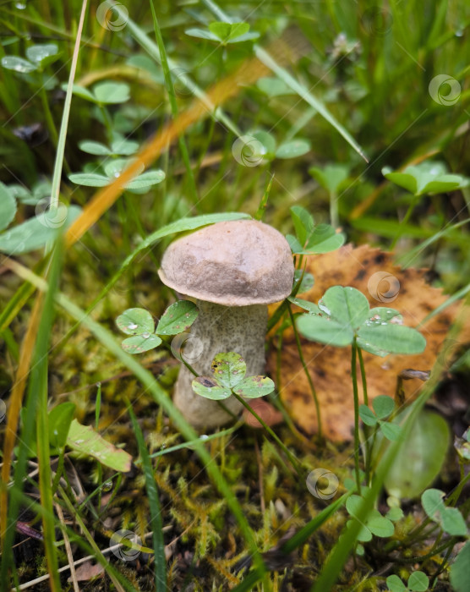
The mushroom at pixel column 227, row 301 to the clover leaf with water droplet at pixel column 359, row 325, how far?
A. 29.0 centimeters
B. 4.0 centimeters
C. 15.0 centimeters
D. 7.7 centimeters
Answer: B
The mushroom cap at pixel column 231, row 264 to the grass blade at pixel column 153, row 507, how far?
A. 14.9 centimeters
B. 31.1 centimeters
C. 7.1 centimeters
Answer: C
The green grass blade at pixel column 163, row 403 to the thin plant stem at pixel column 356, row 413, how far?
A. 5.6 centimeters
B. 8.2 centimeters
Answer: A
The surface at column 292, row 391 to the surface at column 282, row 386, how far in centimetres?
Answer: 0.4 centimeters
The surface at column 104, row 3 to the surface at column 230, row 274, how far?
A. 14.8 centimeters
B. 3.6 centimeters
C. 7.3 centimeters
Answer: A
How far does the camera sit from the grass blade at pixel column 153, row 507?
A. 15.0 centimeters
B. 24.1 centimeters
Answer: A
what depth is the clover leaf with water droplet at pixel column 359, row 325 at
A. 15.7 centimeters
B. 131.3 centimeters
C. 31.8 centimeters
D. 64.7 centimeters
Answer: A
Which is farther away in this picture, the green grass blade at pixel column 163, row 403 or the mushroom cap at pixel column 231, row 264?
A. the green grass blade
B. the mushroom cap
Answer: B
